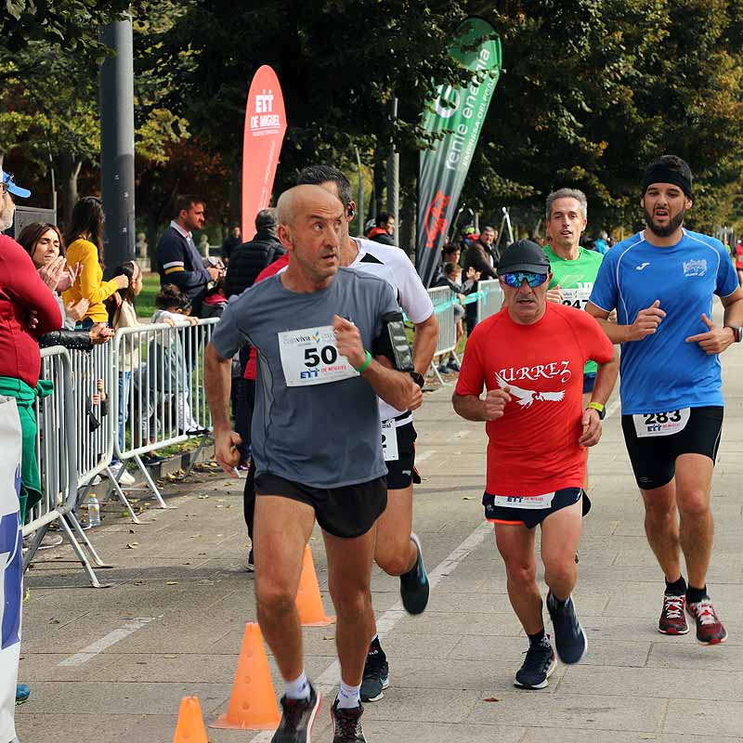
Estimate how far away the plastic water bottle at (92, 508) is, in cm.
1021.9
